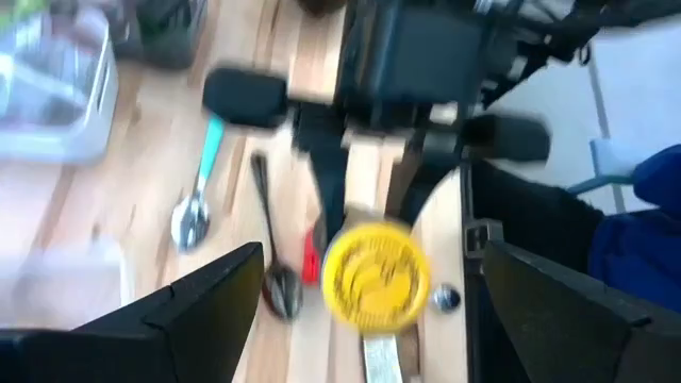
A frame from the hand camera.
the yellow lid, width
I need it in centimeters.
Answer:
4.6cm
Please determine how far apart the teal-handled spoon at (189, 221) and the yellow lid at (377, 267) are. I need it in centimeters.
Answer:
29.0cm
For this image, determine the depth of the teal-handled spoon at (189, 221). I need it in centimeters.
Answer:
37.4cm
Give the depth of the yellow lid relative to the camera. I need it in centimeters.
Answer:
14.8cm
